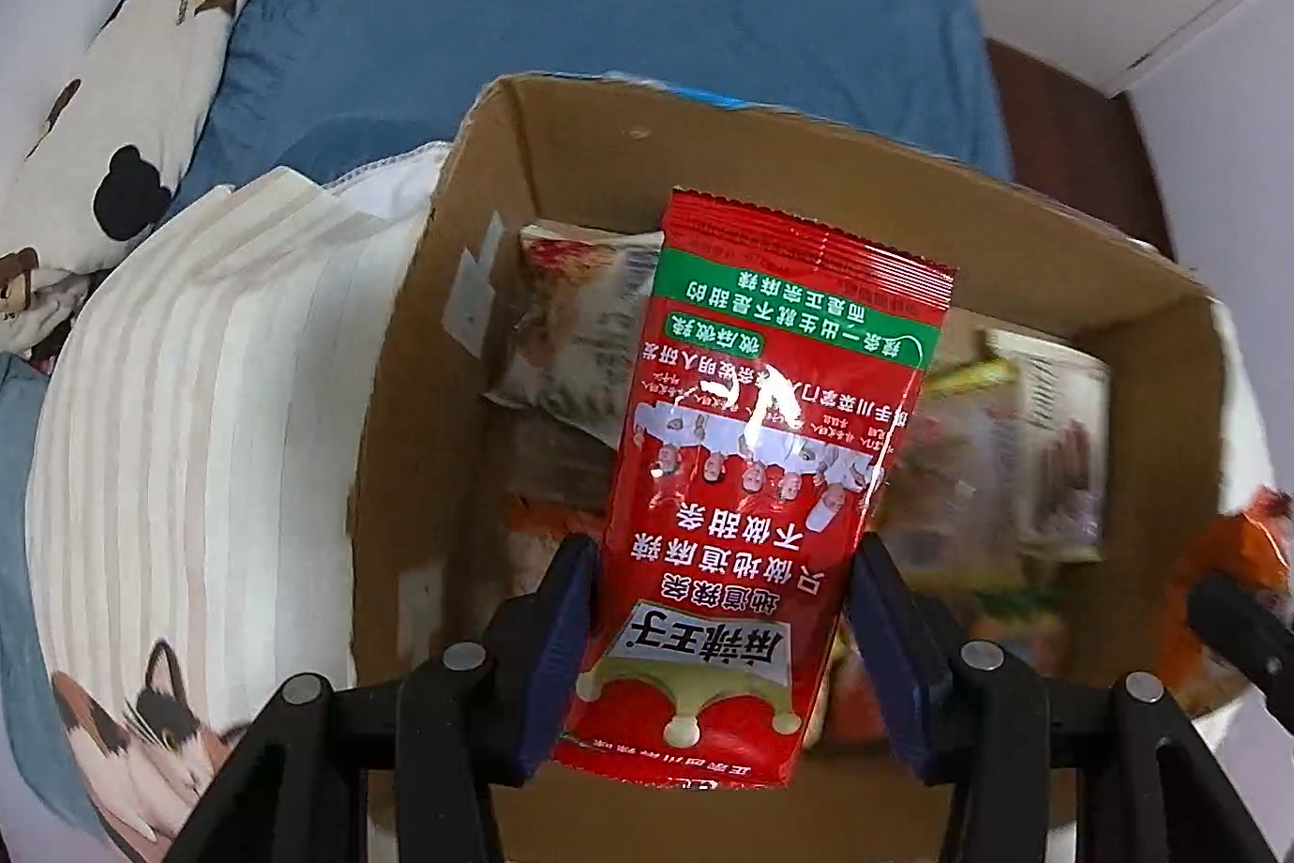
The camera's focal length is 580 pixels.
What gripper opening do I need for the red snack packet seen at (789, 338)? 48 mm
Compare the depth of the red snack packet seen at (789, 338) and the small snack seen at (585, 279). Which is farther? The small snack
